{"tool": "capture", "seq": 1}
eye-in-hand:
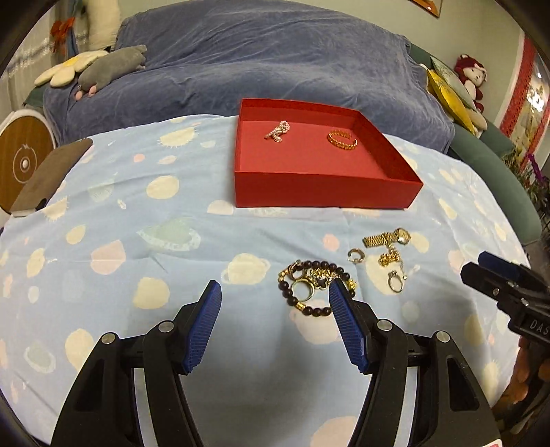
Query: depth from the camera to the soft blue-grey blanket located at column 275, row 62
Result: About 826 mm.
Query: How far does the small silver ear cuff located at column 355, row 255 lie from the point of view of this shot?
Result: About 213 mm.
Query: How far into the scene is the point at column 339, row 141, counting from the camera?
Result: About 362 mm.
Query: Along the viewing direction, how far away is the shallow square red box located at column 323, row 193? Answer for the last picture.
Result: About 228 mm.
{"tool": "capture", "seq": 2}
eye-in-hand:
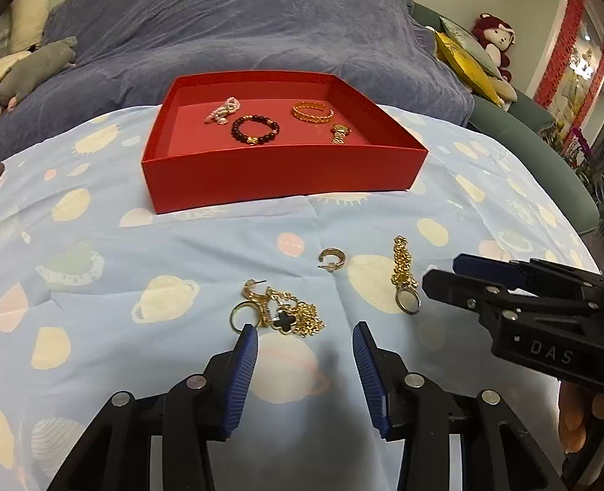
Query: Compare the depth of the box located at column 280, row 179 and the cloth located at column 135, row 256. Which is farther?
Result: The box.
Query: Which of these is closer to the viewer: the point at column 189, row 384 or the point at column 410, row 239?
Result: The point at column 189, row 384.
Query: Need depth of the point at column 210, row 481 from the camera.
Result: About 40 mm.
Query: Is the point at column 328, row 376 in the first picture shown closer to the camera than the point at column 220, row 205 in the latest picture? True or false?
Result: True.
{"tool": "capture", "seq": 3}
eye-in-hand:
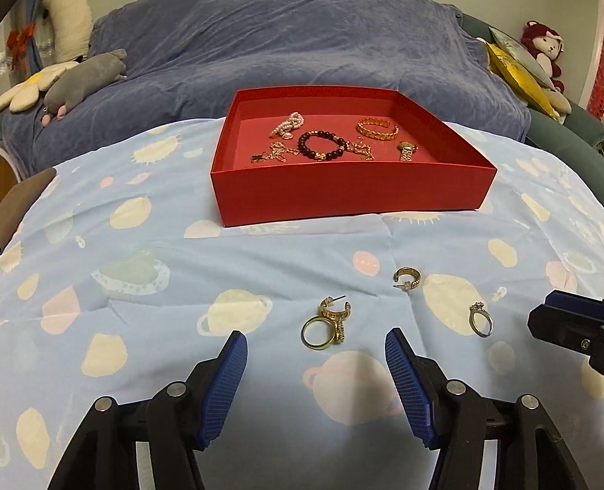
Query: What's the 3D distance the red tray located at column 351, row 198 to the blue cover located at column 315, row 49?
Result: About 1046 mm.
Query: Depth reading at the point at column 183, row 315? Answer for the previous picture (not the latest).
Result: About 139 mm.
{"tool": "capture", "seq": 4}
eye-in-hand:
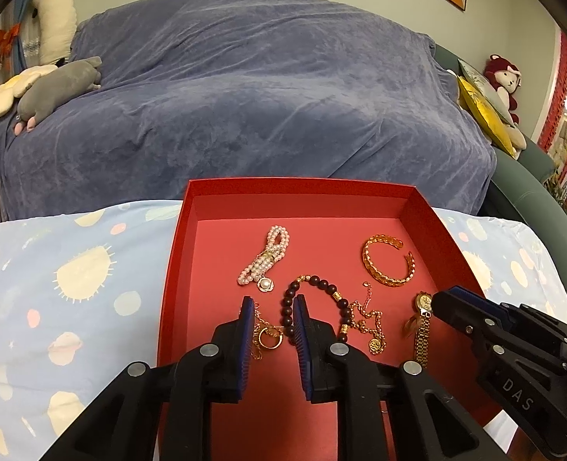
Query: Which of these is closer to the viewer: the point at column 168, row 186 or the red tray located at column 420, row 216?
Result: The red tray located at column 420, row 216.
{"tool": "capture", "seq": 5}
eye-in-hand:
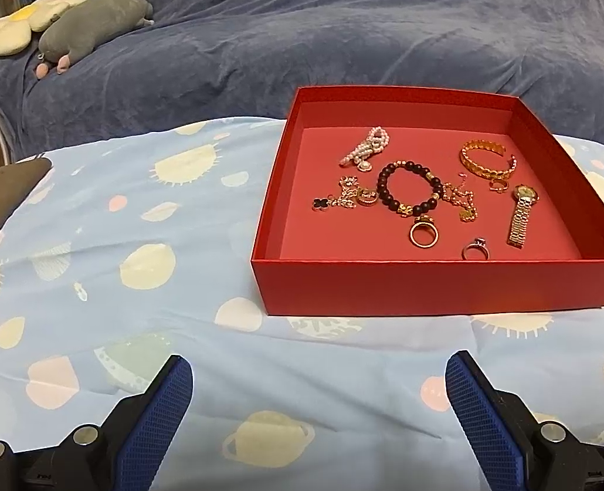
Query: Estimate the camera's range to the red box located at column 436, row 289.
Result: About 187 mm.
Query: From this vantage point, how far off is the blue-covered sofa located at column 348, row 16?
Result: About 790 mm.
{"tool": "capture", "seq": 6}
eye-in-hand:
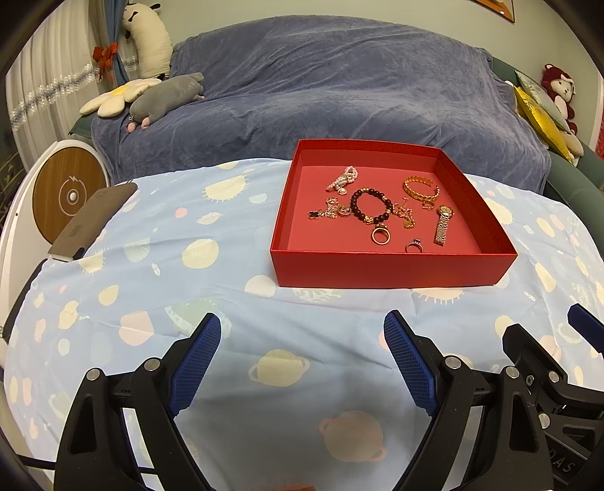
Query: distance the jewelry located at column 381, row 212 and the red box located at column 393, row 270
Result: About 122 mm.
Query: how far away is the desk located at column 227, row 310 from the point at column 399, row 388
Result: About 155 mm.
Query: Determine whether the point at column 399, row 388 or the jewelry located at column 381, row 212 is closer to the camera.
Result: The point at column 399, row 388.
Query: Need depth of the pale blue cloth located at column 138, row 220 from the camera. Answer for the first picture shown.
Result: About 204 mm.
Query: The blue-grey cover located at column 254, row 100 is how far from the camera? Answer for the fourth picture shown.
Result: About 584 mm.
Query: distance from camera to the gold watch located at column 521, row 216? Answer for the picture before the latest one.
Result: About 255 mm.
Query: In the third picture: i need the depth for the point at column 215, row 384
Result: About 78 mm.
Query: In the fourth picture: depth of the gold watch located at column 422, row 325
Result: About 173 mm.
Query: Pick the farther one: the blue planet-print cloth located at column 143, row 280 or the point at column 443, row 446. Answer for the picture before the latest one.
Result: The blue planet-print cloth located at column 143, row 280.
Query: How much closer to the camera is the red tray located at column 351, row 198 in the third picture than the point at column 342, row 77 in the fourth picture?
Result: 632 mm.
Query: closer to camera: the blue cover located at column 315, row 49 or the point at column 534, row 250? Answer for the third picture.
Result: The point at column 534, row 250.
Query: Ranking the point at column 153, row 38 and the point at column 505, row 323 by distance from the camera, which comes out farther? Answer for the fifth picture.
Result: The point at column 153, row 38.
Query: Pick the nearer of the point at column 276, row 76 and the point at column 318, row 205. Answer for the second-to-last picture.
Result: The point at column 318, row 205.
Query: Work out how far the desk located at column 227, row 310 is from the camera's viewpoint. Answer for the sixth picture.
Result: About 189 mm.
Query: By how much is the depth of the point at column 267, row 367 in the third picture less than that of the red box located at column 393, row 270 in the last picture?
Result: 56 mm.
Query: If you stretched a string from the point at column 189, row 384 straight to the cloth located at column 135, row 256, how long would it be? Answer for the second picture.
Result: About 116 mm.
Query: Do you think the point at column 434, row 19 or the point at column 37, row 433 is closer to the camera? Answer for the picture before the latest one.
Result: The point at column 37, row 433.
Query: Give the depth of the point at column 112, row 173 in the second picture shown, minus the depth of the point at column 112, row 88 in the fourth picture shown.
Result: -446 mm.
